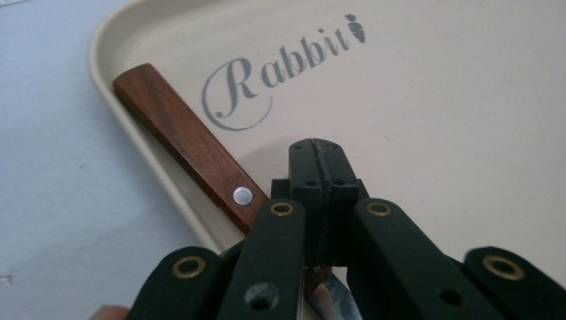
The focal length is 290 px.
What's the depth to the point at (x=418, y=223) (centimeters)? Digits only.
11.7
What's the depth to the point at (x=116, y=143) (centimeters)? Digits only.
10.5
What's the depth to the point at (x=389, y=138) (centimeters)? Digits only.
13.1
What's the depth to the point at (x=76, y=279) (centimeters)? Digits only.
8.6
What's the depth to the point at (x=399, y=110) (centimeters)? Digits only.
13.9
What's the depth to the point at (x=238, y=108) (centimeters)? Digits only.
11.9
